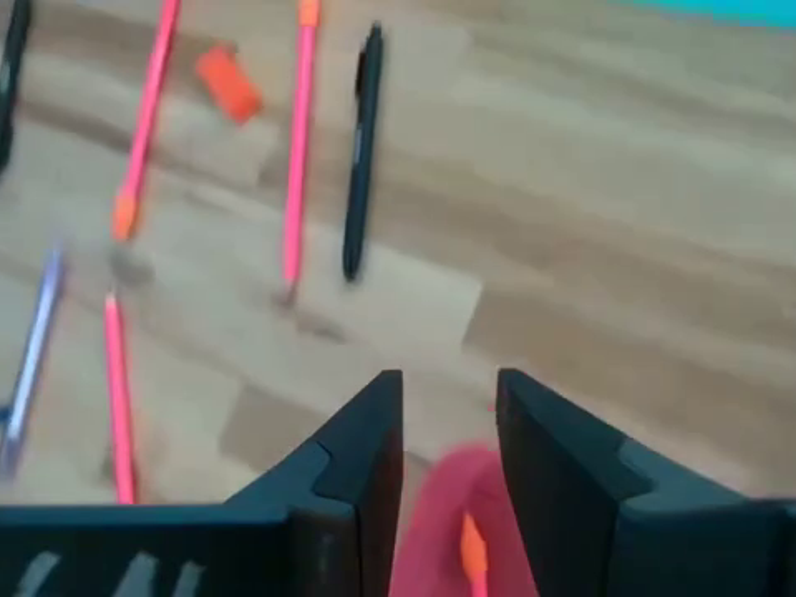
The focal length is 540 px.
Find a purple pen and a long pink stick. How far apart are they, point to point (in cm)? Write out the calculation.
Purple pen: pixel (14, 438), depth ≈ 32.0 cm
Long pink stick: pixel (304, 43), depth ≈ 30.8 cm
Difference in the image plane ≈ 29.2 cm
Depth difference = 32.0 − 30.8 = 1.2 cm
Straight-line distance = √(difference in the image plane² + depth difference²) = √(29.2² + 1.2²) = 29.2 cm
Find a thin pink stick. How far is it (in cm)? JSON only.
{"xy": [113, 314], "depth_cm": 31.5}
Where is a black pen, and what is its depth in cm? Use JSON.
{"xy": [370, 58], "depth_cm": 29.4}
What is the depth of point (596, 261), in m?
0.250
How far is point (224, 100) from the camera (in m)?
0.316
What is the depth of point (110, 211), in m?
0.331
